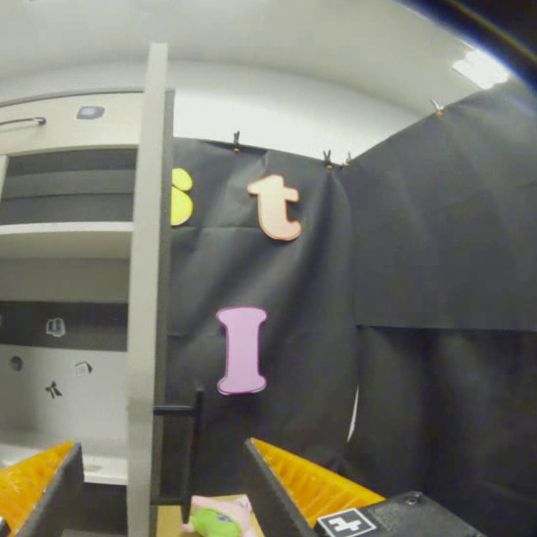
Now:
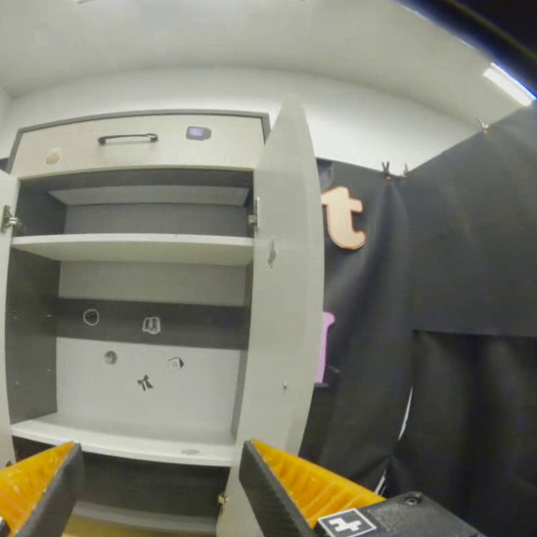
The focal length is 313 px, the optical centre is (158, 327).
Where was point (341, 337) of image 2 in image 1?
[276, 335]
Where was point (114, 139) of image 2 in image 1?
[3, 126]
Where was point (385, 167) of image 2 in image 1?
[327, 156]
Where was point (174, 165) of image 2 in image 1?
[61, 148]
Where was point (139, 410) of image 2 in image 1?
[47, 420]
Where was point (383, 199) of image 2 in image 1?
[324, 188]
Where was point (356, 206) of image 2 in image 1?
[291, 196]
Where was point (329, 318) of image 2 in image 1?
[260, 314]
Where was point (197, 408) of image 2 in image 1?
[106, 417]
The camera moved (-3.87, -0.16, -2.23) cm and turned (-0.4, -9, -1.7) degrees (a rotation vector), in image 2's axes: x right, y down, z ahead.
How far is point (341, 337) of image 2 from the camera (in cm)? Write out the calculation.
Match in image 1: (276, 335)
Lens distortion: too large to triangulate
Depth ≈ 31.8 cm
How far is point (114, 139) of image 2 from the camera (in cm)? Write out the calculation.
Match in image 1: (3, 126)
Lens distortion: too large to triangulate
Depth ≈ 16.7 cm
